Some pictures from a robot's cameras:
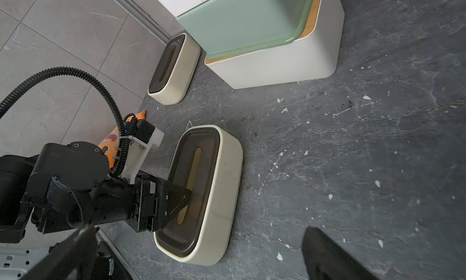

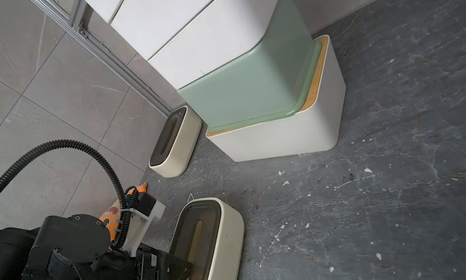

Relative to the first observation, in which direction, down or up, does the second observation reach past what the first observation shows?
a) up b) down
a
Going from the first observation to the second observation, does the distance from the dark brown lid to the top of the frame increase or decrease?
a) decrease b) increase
b
